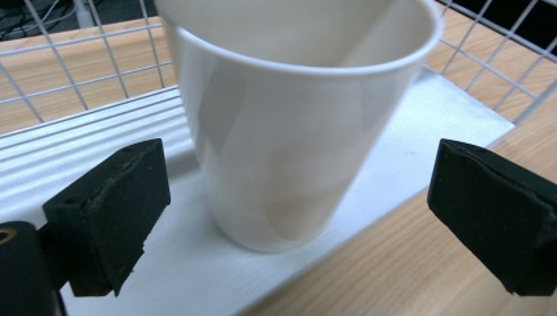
(1) Guess how far the spot at pixel [217, 140] is from the lens. Report lengths in millimetres.
Solution: 76 mm
(2) Find a white paper cup. Give the pixel, then the depth in millimetres.
Solution: [283, 132], 66 mm
